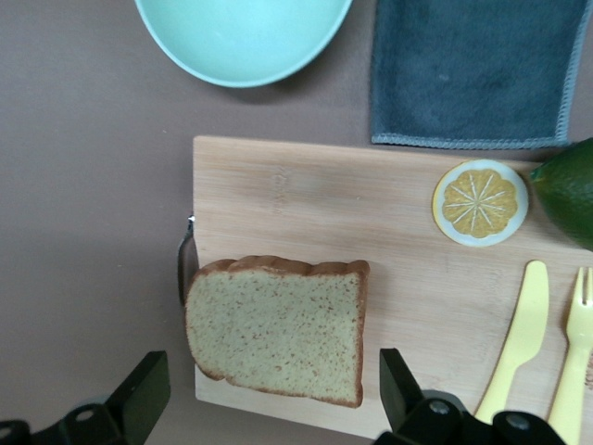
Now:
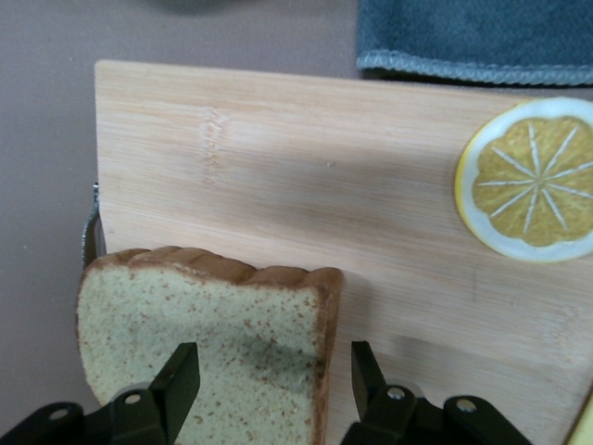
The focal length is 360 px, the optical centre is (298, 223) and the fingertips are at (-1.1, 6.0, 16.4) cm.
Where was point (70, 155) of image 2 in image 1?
[164, 197]
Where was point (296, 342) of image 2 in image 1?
[345, 307]
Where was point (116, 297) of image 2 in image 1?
[217, 292]
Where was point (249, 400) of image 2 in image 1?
[315, 349]
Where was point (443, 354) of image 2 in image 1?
[431, 306]
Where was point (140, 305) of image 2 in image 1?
[236, 296]
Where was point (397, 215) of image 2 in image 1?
[400, 225]
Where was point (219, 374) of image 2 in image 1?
[293, 335]
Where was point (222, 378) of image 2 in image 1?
[296, 337]
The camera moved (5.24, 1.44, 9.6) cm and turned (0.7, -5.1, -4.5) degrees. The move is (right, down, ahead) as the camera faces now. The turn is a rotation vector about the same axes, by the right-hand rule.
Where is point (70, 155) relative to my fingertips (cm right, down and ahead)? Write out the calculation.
In image 1: (164, 197)
Lens distortion: small
Corrected for the turn = (164, 197) rotated by (-0.7, 5.1, 4.5) degrees = (202, 193)
Disparity in x = 202 - 70 = 132 px
Pixels from centre = 202 - 298 = -96 px
Depth = (focal length * move right - pixels from centre * move ahead) / disparity = (360 * 5.24 - (-96) * 9.6) / 132 = (1886.4 - (-921.6)) / 132 = 2808 / 132 = 21.3 cm
Right of the camera = (x - centre x) * depth / focal length = (70 - 298) * 21.3 / 360 = -13.5 cm
Down from the camera = (y - centre y) * depth / focal length = (155 - 223) * 21.3 / 360 = -4.0 cm
Offset = (right, down, depth) - fingertips = (-13.5, -4.0, 21.3) - (-1.1, 6.0, 16.4) = (-12.4, -10.0, 4.9) cm
Would closing now pinch that exact spot? no
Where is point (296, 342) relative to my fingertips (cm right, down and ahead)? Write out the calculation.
In image 1: (345, 307)
Lens distortion: small
Corrected for the turn = (345, 307) rotated by (-0.7, 5.1, 4.5) degrees = (371, 318)
Disparity in x = 371 - 296 = 75 px
Pixels from centre = 371 - 298 = 73 px
Depth = (focal length * move right - pixels from centre * move ahead) / disparity = (360 * 5.24 - 73 * 9.6) / 75 = (1886.4 - 700.8) / 75 = 1185.6 / 75 = 15.8 cm
Right of the camera = (x - centre x) * depth / focal length = (296 - 298) * 15.8 / 360 = -0.1 cm
Down from the camera = (y - centre y) * depth / focal length = (342 - 223) * 15.8 / 360 = 5.2 cm
Offset = (right, down, depth) - fingertips = (-0.1, 5.2, 15.8) - (-1.1, 6.0, 16.4) = (1.0, -0.8, -0.6) cm
Would closing now pinch that exact spot? yes
